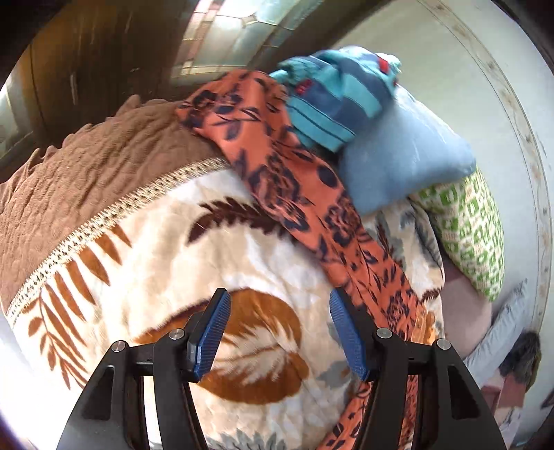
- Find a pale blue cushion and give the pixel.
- [398, 162]
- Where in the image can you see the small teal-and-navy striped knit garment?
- [325, 103]
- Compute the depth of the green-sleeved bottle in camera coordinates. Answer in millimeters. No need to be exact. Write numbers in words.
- Not in the image.
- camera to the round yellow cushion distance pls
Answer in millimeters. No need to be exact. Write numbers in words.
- No round yellow cushion in view.
